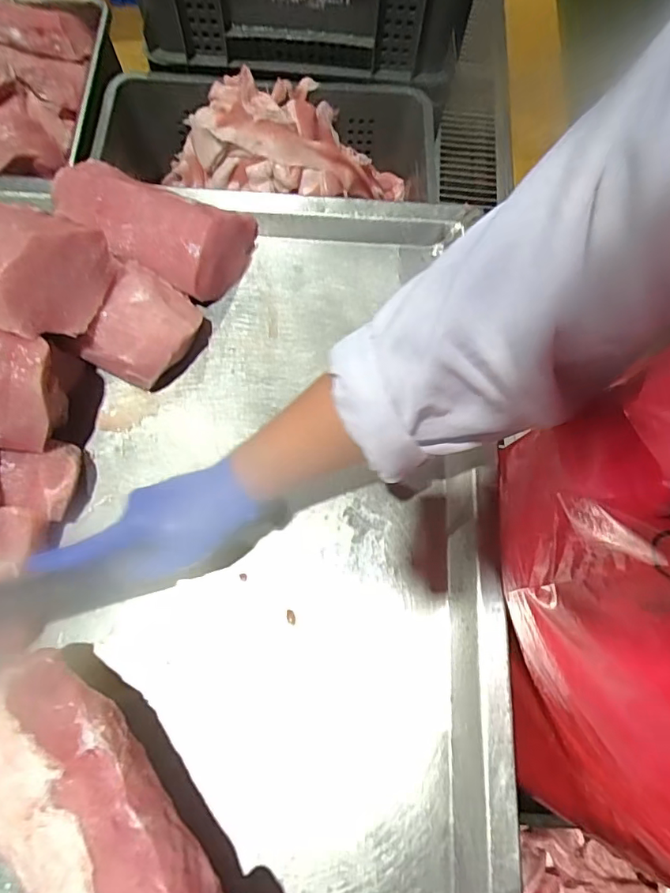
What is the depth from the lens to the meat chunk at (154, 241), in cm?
57.8
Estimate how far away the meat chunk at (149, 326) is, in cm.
54.5
